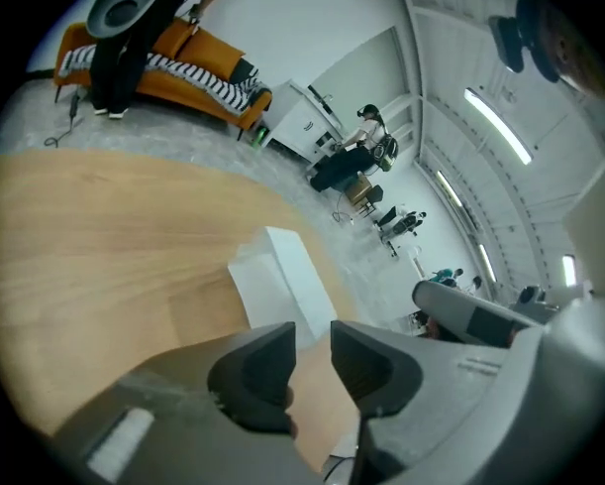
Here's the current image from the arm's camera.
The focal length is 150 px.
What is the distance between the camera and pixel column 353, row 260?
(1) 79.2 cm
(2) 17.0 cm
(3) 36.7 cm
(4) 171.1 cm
4
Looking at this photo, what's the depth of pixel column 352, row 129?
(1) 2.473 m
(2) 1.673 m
1
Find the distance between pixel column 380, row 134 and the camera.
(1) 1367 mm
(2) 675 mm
1
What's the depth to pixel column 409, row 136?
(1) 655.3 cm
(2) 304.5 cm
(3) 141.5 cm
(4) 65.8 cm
2
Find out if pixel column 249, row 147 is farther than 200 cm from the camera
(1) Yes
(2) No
2
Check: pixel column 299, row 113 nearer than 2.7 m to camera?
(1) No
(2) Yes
2
